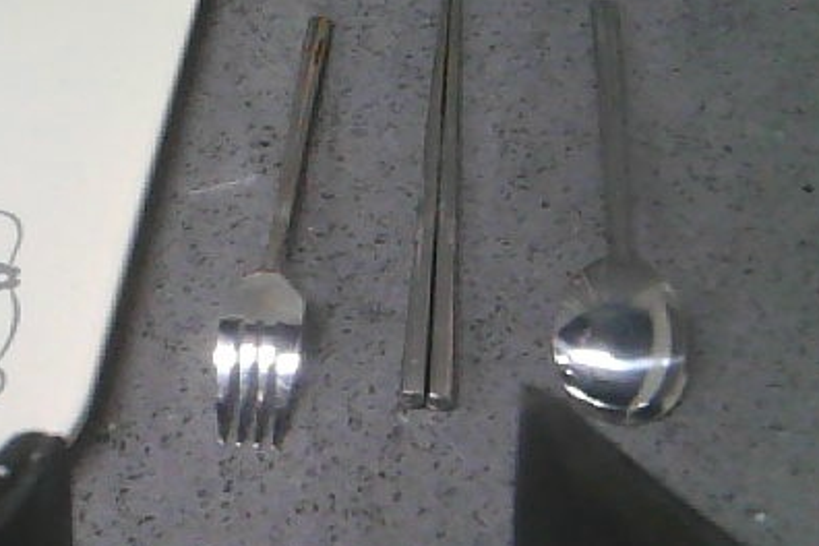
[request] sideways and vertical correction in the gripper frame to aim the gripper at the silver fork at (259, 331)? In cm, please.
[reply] 1.0 centimeters left; 6.3 centimeters down.
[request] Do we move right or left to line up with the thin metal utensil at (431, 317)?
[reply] Right.
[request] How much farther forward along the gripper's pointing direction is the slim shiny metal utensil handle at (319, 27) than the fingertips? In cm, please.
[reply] 28.8 centimeters.
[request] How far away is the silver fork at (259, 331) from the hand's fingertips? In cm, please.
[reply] 17.8 centimeters.
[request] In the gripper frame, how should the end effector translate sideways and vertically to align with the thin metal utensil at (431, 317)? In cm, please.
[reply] 4.0 centimeters right; 6.0 centimeters down.
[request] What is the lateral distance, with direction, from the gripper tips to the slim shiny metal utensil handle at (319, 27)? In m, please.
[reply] 0.010 meters right.
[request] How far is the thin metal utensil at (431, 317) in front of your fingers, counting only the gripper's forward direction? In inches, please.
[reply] 6.7 inches.
